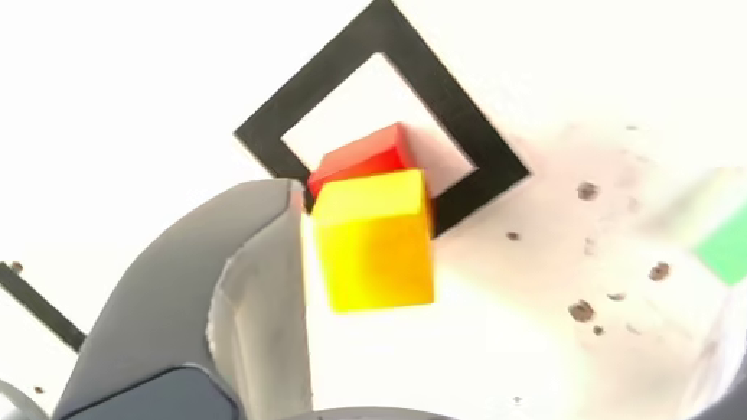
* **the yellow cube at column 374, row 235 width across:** 4 centimeters
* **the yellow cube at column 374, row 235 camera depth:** 20 centimeters
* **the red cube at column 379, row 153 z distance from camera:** 23 centimeters
